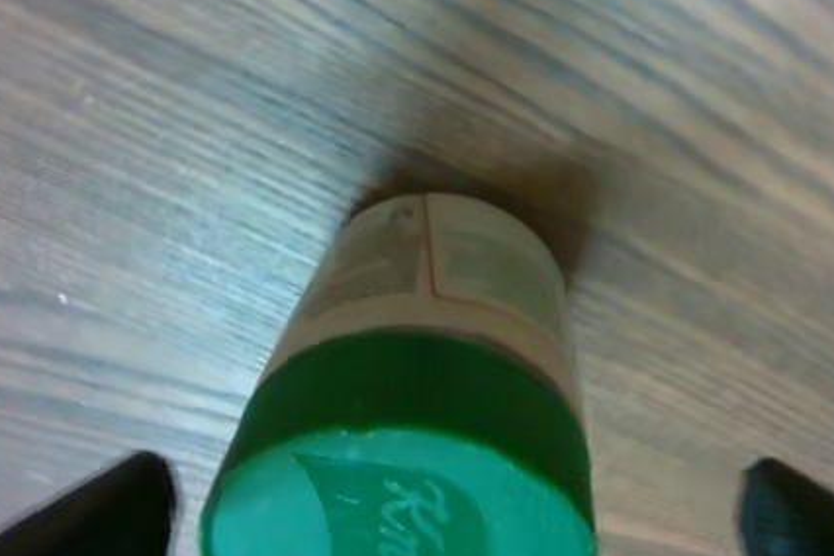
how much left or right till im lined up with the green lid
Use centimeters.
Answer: left by 0.9 centimetres
